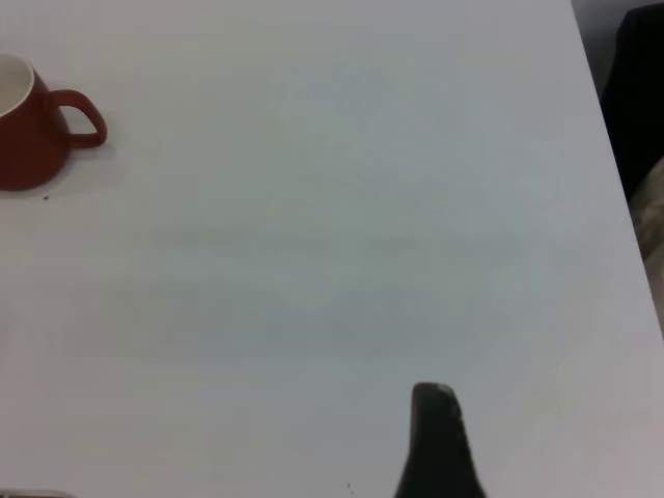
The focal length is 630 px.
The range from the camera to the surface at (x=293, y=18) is 66 centimetres.
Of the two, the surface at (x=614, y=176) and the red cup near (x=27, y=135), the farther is the surface at (x=614, y=176).
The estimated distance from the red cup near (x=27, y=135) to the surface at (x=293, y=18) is 30 centimetres.
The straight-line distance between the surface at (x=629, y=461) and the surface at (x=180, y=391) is 33 centimetres.
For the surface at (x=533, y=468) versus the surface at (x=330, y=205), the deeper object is the surface at (x=330, y=205).
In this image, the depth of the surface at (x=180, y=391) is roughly 47 centimetres.
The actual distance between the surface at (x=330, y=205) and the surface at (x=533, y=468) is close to 26 centimetres.
